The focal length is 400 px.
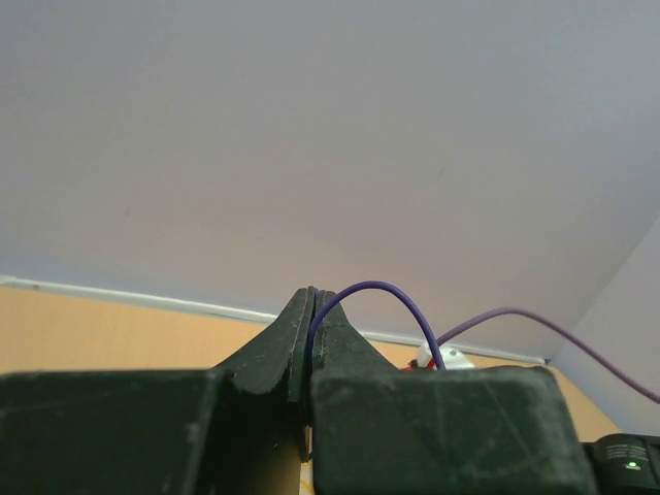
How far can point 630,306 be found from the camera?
847mm

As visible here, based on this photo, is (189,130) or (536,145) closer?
(189,130)

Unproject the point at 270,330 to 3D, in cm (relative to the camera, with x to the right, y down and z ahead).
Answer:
(-1.6, 1.9, 10.1)

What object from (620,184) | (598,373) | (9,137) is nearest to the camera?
(9,137)

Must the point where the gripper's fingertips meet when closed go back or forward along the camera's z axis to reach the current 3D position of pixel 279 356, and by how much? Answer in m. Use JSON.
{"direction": "back", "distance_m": 0.065}

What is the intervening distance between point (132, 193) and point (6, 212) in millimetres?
154

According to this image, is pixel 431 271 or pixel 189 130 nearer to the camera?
pixel 189 130

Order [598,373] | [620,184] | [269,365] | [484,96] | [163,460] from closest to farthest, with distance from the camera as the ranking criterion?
[163,460], [269,365], [484,96], [620,184], [598,373]

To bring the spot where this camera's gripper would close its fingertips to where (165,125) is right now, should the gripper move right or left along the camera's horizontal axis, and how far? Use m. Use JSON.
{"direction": "left", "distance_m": 0.207}

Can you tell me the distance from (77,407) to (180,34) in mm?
535

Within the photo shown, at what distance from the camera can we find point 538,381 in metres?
0.033

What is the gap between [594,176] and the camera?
0.737 metres

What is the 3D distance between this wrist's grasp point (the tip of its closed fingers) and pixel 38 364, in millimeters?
446

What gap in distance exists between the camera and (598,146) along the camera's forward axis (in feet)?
2.316

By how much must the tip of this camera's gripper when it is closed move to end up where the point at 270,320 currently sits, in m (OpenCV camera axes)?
(-0.100, 0.097, 0.534)

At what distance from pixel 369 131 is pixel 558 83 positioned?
0.315 m

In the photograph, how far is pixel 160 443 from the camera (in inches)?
1.17

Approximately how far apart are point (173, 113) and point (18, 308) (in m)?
0.313

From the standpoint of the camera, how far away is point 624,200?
78.6 centimetres

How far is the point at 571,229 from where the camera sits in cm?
78.6

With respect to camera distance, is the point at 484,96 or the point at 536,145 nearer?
the point at 484,96

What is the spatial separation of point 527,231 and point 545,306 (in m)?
0.221

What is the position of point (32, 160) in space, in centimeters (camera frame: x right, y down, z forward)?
(-37.0, -11.4, 49.1)

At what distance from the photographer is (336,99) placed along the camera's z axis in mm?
551

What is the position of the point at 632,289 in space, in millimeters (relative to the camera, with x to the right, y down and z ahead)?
(639, 76, 850)

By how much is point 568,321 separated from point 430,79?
2.216ft

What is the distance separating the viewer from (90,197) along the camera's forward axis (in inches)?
20.86
